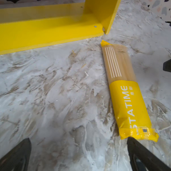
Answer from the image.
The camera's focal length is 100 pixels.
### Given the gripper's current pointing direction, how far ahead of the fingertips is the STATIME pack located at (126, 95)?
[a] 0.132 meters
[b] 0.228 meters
a

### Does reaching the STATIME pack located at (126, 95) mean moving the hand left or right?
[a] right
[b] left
a

